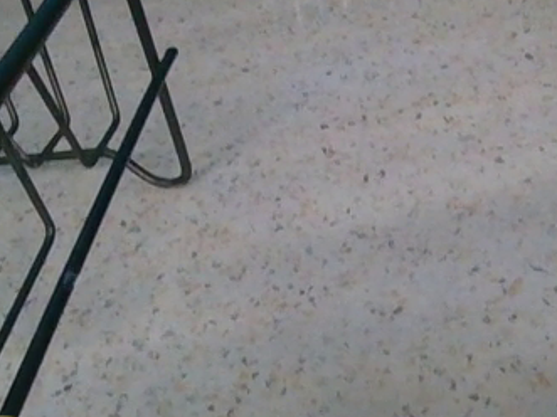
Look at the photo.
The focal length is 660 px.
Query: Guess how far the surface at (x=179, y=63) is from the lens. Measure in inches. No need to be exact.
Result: 14 inches.
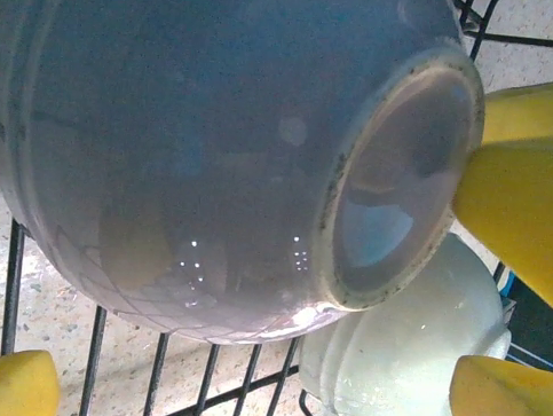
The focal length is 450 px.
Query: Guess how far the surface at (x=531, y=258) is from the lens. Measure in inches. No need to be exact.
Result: 3 inches.
